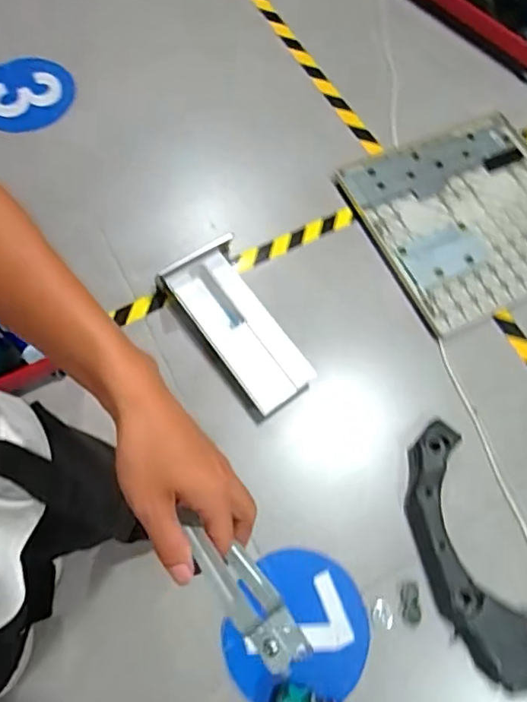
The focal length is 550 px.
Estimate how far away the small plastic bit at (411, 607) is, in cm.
114.1
